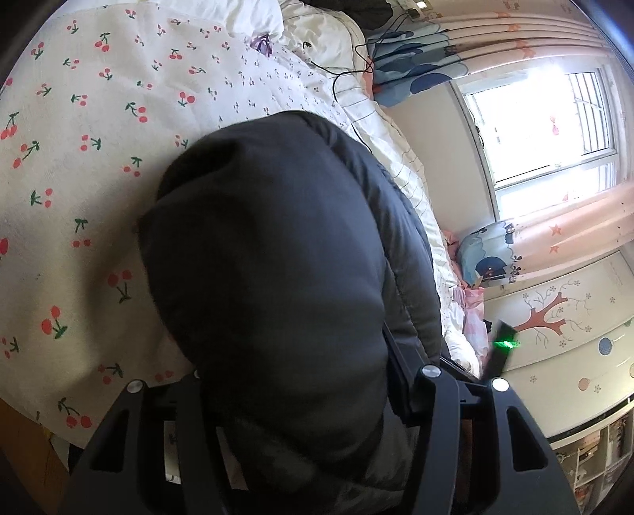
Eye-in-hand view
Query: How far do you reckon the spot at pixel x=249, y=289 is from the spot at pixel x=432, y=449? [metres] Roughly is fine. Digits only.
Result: 0.07
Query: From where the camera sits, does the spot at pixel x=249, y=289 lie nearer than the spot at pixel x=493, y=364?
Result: Yep.
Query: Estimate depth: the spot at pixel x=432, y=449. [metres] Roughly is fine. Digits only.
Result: 0.04
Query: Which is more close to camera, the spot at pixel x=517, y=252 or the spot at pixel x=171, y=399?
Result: spot at pixel x=171, y=399
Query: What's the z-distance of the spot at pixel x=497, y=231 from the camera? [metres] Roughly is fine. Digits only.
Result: 1.18
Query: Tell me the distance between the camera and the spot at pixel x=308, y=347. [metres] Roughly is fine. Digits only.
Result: 0.07
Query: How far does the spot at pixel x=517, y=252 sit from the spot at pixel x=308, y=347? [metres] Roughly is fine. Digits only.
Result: 1.69
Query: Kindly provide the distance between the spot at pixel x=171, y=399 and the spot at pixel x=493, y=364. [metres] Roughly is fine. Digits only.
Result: 0.31
